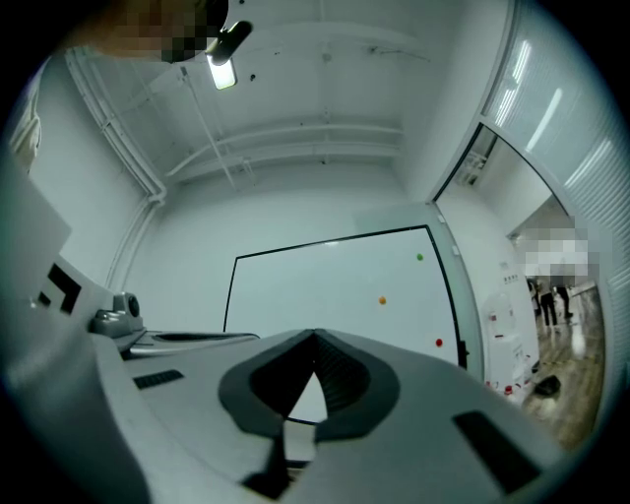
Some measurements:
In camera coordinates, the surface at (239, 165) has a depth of 6.9 feet.
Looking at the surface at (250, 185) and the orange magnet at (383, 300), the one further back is the surface at (250, 185).
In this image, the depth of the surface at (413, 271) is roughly 2.0 feet.
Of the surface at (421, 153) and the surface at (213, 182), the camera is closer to the surface at (421, 153).
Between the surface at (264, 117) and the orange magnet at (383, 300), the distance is 8.0 feet.
